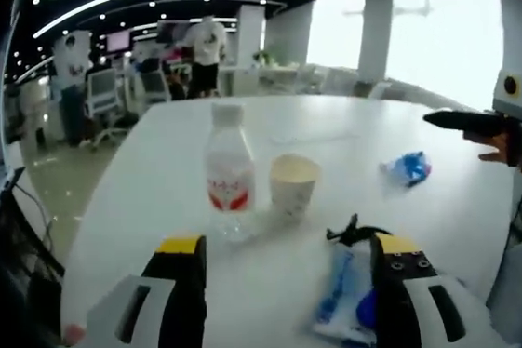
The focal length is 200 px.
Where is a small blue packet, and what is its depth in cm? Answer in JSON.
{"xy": [410, 168], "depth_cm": 41.9}
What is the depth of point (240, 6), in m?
4.51
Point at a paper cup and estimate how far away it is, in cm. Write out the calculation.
Location: (294, 173)
Edges: (277, 219), (301, 156)
Size in pixels = sqrt((301 - 277)^2 + (219 - 156)^2) = 67 px
Actual size ≈ 9.9 cm
Distance = focal length * actual size / size in pixels = 200 * 9.9 / 67 = 29.6 cm
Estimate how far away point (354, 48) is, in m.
3.10
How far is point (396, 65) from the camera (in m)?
2.38
